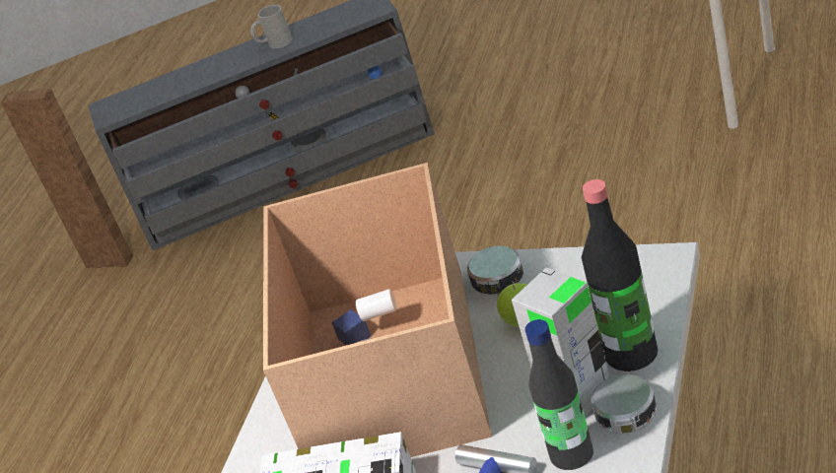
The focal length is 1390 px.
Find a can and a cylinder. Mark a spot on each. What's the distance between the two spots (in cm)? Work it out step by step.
Can: pixel (495, 269), depth: about 216.0 cm
Cylinder: pixel (376, 304), depth: about 210.8 cm
Difference in the image plane: about 19.2 cm
Depth difference = 216.0 - 210.8 = 5.2 cm
Distance = sqrt(difference in the image plane^2 + depth difference^2) = sqrt(19.2^2 + 5.2^2) = 19.9 cm
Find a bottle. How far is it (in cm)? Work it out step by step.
Pixel: (616, 287)
Opposite edges: (586, 281), (640, 268)
Apparent size = sqrt((640 - 586)^2 + (281 - 268)^2) = 56 px
Physical size: about 7.4 cm
Depth = focal length * physical size / apparent size = 1390 * 7.4 / 56 = 183.7 cm
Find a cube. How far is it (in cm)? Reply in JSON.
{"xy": [350, 328], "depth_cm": 212.9}
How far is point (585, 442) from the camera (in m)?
1.827
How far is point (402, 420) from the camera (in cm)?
189.4
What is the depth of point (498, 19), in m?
4.558
